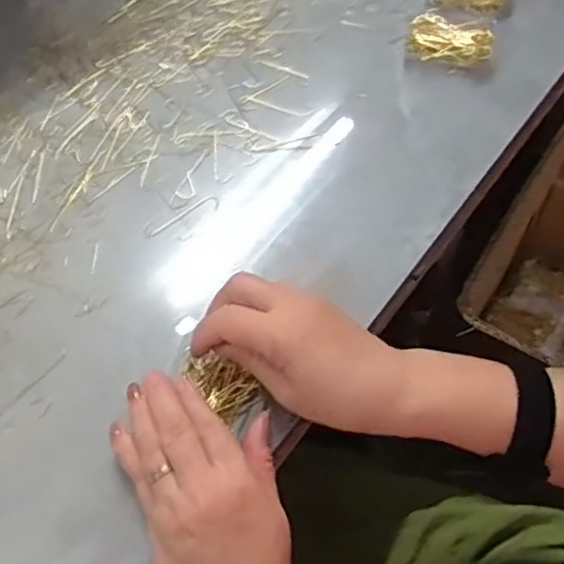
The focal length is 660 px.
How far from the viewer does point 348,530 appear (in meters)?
0.574

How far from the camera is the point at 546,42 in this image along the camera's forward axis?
61.2 cm

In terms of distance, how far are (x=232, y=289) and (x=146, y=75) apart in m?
0.299

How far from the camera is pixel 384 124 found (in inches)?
21.79

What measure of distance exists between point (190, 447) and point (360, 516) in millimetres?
266

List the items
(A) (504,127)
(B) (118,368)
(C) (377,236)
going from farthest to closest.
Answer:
(A) (504,127) → (C) (377,236) → (B) (118,368)

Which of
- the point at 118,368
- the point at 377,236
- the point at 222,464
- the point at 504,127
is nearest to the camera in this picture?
the point at 222,464

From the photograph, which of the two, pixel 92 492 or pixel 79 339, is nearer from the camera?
pixel 92 492

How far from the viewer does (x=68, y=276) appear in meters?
0.486

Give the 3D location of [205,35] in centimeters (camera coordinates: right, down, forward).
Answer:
(-7.4, -23.9, 62.9)

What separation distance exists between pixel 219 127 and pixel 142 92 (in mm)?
88

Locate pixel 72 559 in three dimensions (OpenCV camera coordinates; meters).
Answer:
(-0.122, 0.162, 0.386)

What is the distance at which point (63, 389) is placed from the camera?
44.0 cm

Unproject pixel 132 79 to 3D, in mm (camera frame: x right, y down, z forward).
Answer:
(-138, -188, 600)

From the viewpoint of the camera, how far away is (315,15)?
633mm

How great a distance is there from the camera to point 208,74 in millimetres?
601

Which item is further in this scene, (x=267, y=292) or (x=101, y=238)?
(x=101, y=238)

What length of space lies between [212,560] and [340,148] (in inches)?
12.98

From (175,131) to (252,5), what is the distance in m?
0.186

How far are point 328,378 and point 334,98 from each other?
28.5cm

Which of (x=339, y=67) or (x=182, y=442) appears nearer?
(x=182, y=442)

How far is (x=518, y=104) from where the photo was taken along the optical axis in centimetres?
56.5

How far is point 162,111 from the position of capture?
57.3 cm
